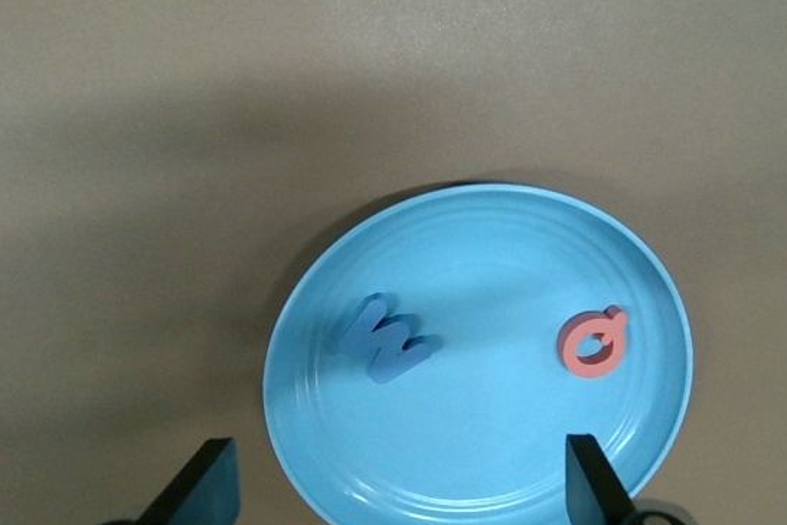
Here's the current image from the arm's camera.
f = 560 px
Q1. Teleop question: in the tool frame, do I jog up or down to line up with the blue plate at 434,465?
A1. Down.

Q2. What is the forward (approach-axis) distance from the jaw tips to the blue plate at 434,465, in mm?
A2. About 115 mm.

